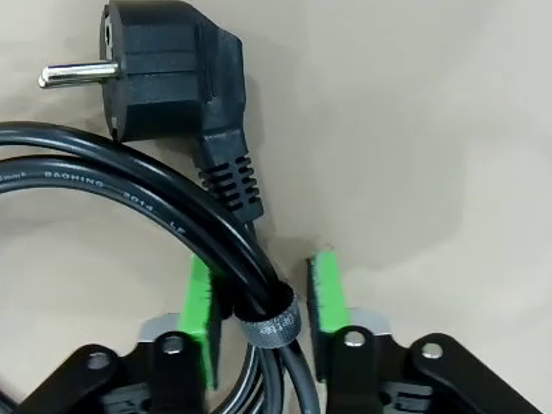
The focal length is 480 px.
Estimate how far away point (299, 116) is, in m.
0.15
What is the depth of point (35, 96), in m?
0.14
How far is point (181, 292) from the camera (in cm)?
15.8
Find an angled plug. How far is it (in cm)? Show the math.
Pixel: (156, 77)
Endpoints: (156, 139), (230, 33)
Size in pixels = sqrt((230 - 156)^2 + (139 - 33)^2) = 129 px
Real size: about 3.3 cm
Depth = focal length * real size / size in pixels = 480 * 3.3 / 129 = 12.3 cm
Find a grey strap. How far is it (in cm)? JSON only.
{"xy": [272, 321], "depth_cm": 12.9}
